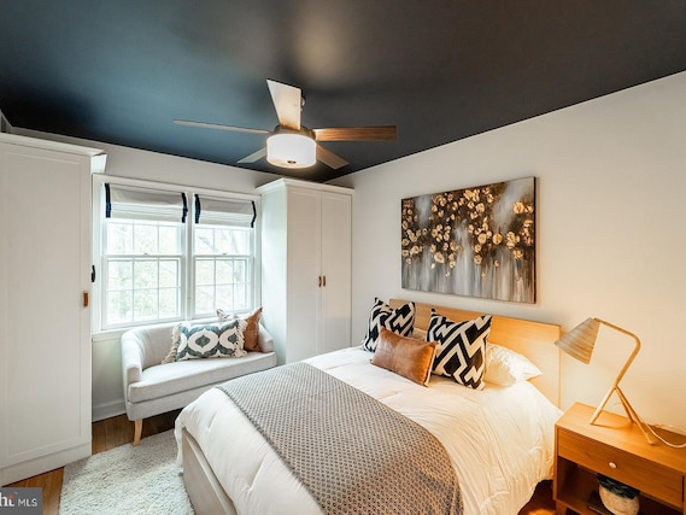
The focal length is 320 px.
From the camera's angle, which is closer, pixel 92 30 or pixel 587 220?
pixel 92 30

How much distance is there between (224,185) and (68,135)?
1388 millimetres

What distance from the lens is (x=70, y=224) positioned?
7.62 ft

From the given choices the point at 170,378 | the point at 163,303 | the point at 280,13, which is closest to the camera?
the point at 280,13

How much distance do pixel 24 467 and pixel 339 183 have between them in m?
3.76

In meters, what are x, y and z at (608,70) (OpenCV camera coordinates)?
(1.46, -1.03, 1.75)

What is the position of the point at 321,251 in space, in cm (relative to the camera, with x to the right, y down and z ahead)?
(-25, -7, 374)

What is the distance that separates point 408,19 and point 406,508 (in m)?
2.02

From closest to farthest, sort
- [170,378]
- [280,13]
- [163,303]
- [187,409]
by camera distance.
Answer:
[280,13]
[187,409]
[170,378]
[163,303]

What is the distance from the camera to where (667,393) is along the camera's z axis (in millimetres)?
1817

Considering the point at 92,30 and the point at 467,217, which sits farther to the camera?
the point at 467,217

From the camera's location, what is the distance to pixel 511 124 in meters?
2.48

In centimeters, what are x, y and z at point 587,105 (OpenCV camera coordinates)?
(162, -100, 210)

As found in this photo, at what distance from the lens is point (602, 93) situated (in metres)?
2.00

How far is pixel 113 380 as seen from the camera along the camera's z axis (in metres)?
3.07

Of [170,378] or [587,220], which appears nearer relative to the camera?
[587,220]

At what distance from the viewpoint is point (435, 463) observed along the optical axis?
1.42 metres

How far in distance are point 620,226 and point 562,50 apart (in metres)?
1.13

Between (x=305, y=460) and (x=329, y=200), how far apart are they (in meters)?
2.88

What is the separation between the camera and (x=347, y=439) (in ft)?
4.82

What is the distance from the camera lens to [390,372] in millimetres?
2279

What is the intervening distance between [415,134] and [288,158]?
4.33 ft

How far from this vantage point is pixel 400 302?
10.8 feet
